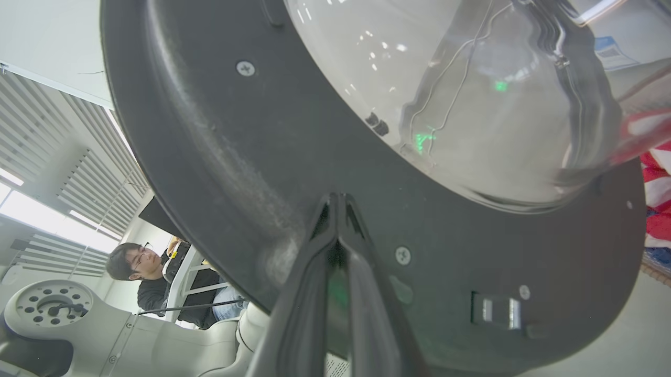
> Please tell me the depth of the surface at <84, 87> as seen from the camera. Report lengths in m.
0.876 m, roughly.
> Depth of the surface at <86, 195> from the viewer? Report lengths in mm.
Its depth is about 3228 mm.
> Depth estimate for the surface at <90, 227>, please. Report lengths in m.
The surface at <90, 227> sits about 3.255 m away.
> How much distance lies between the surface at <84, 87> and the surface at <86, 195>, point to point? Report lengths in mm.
Estimated: 3323 mm.
